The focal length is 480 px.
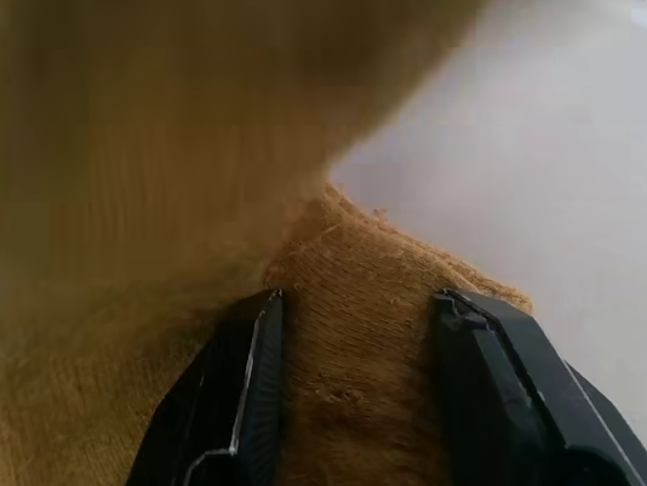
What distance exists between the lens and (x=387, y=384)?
8.8cm

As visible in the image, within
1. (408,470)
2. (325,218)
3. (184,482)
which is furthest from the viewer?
(325,218)

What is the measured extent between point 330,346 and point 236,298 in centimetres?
2.1

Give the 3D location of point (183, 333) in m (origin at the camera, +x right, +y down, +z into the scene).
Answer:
(-0.027, 0.017, 0.090)

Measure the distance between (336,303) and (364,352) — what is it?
0.01 metres

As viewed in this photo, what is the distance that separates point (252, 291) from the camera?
0.10m

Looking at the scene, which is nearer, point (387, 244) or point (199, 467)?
point (199, 467)

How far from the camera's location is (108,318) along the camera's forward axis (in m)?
0.09

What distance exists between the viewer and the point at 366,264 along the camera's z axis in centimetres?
9.9

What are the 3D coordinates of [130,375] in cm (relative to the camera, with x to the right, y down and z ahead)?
(-3.6, 2.4, 8.6)

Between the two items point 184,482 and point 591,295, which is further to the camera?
point 591,295

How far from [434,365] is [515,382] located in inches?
1.00

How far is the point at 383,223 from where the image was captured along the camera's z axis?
10.3 centimetres

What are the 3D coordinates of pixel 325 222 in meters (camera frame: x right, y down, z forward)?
(0.000, -0.004, 0.104)

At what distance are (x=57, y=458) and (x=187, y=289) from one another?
37 mm

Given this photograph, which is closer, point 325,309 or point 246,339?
point 246,339

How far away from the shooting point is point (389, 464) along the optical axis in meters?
0.08

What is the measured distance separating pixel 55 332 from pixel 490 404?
3.03 inches

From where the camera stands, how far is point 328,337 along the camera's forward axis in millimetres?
94

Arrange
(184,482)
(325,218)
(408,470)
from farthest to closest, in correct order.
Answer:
1. (325,218)
2. (408,470)
3. (184,482)

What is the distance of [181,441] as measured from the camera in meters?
0.06

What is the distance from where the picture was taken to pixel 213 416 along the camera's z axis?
2.46 inches
